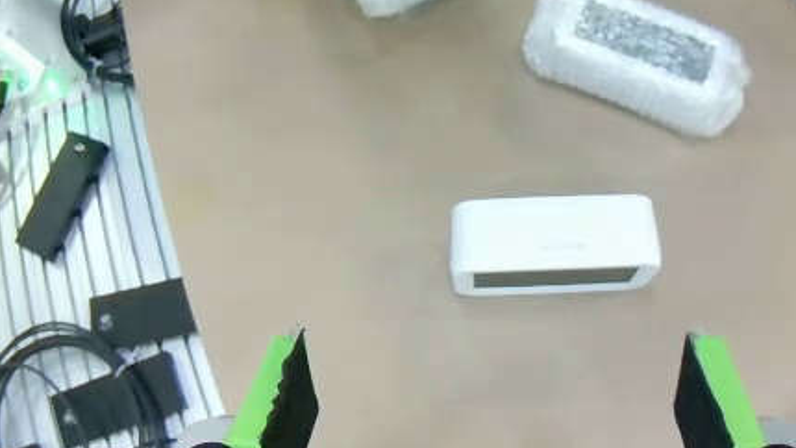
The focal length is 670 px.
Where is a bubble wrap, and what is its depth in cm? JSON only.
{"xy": [597, 39], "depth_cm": 50.3}
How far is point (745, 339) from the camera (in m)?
0.449
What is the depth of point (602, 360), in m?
0.450
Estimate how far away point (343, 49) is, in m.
0.573
